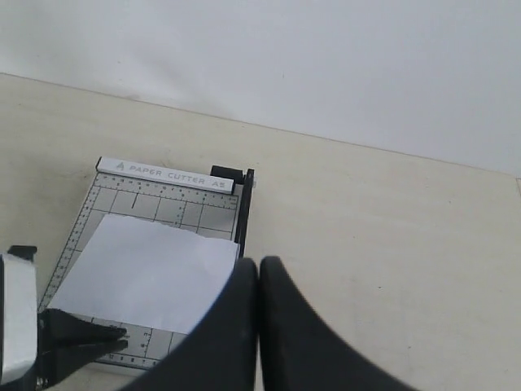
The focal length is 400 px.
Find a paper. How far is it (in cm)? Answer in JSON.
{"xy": [142, 273], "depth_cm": 42.2}
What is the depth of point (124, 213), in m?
0.460
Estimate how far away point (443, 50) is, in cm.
45.7
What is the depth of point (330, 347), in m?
0.072
